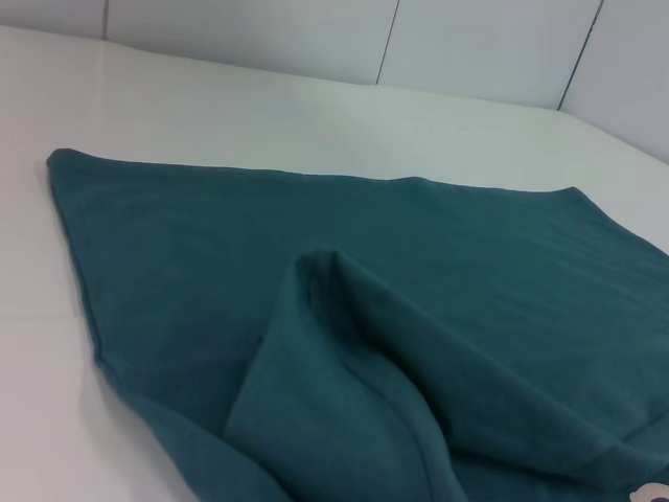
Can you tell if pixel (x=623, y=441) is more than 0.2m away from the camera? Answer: yes
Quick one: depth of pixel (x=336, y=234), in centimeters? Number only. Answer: 47.5
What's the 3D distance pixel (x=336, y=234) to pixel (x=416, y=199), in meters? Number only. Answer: 0.133
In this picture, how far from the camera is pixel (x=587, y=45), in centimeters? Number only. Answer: 110.6
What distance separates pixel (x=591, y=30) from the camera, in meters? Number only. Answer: 1.098
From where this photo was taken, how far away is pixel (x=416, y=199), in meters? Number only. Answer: 0.579
